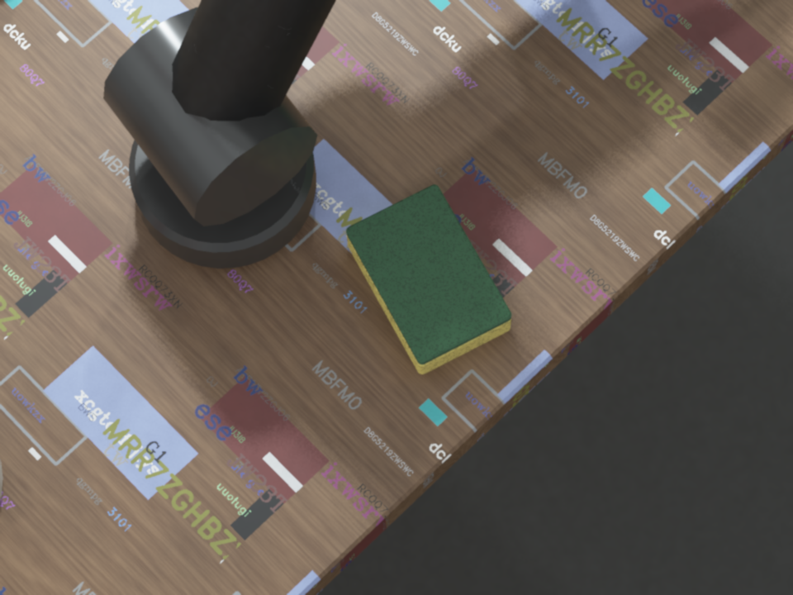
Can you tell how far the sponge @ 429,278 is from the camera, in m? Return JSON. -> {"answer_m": 1.28}
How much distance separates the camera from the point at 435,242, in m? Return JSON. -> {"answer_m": 1.29}
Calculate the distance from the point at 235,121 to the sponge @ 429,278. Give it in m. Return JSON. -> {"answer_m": 0.16}
